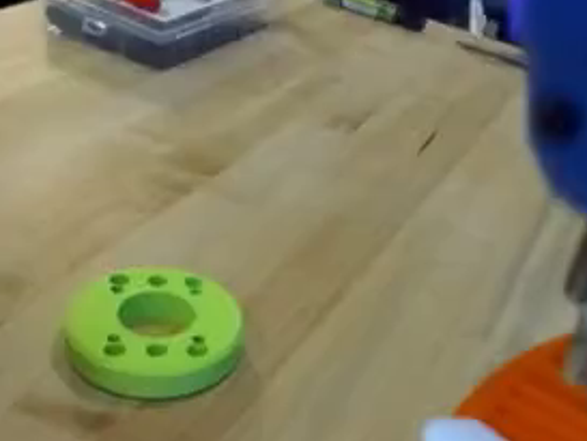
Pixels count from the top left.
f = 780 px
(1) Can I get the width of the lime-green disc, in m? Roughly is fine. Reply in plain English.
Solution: 0.08 m wide.
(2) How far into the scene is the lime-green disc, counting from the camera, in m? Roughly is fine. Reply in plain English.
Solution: Depth: 0.41 m.
